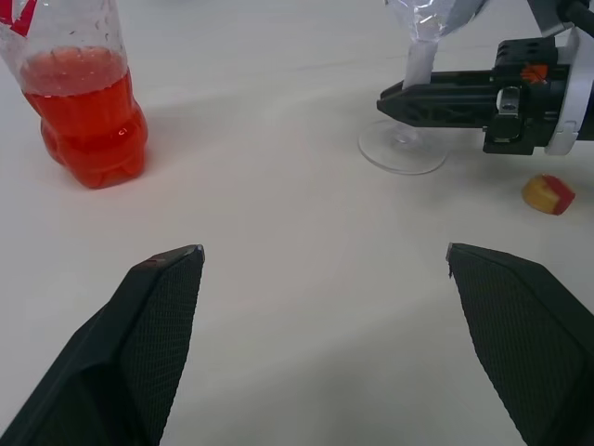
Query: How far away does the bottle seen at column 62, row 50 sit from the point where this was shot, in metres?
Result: I'd estimate 0.192 metres.
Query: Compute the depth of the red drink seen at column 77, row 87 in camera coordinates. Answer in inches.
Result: About 7.9 inches.
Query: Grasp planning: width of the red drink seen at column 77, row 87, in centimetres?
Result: Around 6.4 centimetres across.
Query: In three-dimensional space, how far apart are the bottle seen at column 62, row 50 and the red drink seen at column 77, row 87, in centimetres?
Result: Best guess: 1.9 centimetres.
